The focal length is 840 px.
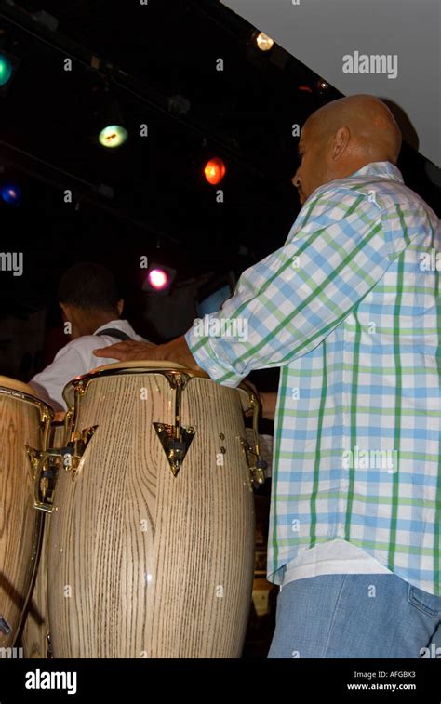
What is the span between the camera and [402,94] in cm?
305

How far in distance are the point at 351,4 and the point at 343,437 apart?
1707 millimetres

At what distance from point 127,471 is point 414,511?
22.6 inches

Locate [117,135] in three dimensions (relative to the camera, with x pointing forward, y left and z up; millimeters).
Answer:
(4012, 490, 1033)

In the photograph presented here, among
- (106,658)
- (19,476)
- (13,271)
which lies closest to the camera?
(106,658)

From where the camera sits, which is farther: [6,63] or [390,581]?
[6,63]

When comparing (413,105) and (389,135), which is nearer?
(389,135)

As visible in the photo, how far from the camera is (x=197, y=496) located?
162cm

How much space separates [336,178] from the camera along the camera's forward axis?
157cm

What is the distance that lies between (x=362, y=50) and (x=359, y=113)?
1.30 meters

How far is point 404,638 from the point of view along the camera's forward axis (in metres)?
1.24

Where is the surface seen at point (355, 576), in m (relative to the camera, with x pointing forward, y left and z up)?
(1.24, -0.20, -0.33)

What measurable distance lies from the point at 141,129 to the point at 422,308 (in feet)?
9.95

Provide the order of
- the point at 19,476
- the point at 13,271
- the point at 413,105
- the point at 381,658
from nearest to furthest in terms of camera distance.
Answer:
the point at 381,658 < the point at 19,476 < the point at 413,105 < the point at 13,271

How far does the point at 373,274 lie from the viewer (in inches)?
53.4

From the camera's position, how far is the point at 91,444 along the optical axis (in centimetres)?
168

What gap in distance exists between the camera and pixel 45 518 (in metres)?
2.02

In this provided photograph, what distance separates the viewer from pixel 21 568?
1.84 metres

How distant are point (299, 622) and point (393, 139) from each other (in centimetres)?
91

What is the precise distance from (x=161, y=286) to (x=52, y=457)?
378 cm

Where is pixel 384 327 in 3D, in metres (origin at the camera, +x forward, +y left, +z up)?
(1.36, -0.27, 0.04)

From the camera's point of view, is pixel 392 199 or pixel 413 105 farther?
pixel 413 105

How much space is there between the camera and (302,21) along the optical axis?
2.66 m
